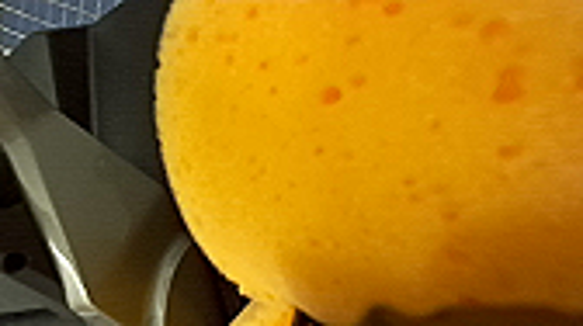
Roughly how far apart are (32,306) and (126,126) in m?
0.197

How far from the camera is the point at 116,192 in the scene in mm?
164

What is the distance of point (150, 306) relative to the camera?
0.151 m

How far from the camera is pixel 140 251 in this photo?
15.9cm

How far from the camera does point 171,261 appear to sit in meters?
0.167

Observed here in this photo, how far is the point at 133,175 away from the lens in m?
0.175

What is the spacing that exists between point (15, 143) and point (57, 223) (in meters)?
0.044

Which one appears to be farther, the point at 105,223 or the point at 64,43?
the point at 64,43

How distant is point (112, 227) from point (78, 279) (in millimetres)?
28

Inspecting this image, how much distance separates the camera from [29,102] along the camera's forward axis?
0.151 meters

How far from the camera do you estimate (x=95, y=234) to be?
148 millimetres

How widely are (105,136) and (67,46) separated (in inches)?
4.88

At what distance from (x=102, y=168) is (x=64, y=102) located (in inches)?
8.77

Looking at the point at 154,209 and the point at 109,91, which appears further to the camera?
the point at 109,91

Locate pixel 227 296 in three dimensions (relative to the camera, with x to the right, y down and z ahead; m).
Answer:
(-0.034, 0.079, 0.183)

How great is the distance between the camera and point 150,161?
28.2 centimetres

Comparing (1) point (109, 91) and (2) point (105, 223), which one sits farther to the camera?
(1) point (109, 91)

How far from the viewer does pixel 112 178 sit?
0.543 feet

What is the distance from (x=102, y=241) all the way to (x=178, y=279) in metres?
0.044

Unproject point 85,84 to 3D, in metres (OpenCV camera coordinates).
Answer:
(-0.226, -0.092, 0.344)

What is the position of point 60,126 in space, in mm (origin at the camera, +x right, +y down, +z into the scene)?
(-117, -21, 159)
